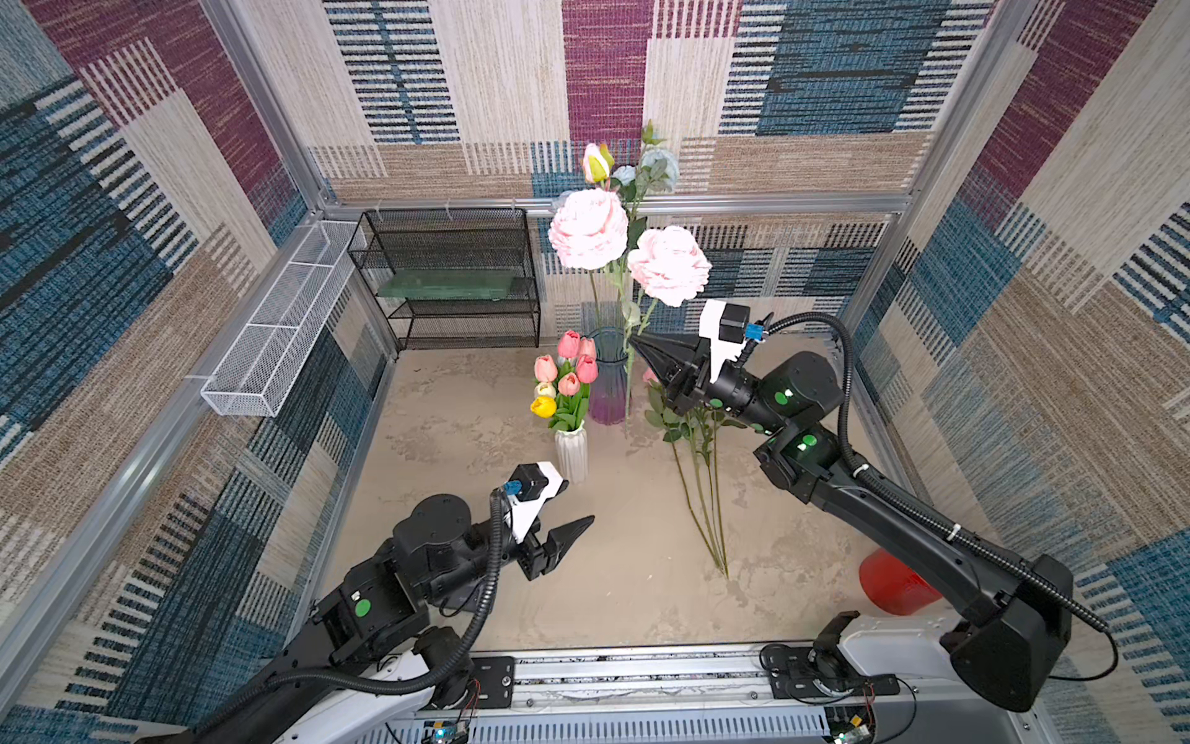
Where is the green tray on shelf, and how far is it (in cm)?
(424, 283), 99.4 cm
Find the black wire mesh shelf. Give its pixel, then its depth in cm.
(444, 278), 110.3 cm
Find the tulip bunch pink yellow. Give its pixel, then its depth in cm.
(563, 384), 73.3 cm
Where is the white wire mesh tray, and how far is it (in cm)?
(266, 363), 73.1 cm
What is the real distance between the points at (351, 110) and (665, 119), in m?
0.553
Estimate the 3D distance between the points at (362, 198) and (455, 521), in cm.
78.6
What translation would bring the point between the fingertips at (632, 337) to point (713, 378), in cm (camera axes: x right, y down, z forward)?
8.8, 5.0, -4.0
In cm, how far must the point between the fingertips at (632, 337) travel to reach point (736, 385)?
13.4
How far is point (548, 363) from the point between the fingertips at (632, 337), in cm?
20.6
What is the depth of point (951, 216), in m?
0.883
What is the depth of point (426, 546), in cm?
43.8
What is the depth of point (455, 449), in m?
1.049
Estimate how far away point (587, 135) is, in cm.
86.3
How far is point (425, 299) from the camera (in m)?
1.153
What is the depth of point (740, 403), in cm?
55.8
